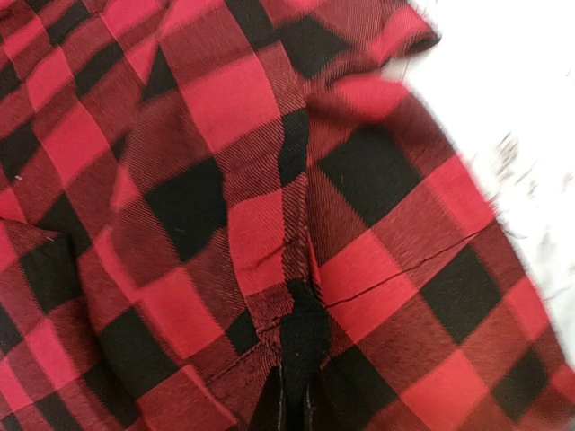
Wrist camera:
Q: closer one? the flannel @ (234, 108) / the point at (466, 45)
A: The flannel @ (234, 108)
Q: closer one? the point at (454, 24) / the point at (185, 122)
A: The point at (185, 122)
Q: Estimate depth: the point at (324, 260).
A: About 14 cm
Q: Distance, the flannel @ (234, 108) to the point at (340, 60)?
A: About 5 cm
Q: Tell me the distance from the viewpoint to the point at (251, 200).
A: About 12 cm
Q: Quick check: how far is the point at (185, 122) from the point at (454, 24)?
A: About 18 cm
